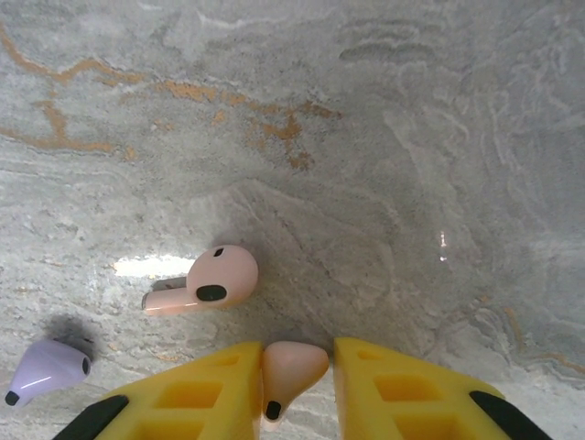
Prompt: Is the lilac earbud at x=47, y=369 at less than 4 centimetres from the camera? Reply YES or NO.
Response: NO.

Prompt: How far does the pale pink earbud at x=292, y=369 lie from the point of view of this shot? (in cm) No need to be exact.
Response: I'd say 9 centimetres.

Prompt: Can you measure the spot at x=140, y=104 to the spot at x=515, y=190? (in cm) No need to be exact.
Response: It comes to 8 centimetres.

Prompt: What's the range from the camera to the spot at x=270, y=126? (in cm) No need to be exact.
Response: Roughly 7 centimetres.

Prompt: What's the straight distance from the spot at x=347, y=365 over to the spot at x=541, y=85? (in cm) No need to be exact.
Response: Estimated: 7 centimetres.

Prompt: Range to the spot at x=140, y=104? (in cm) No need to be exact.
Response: Close to 8 centimetres.

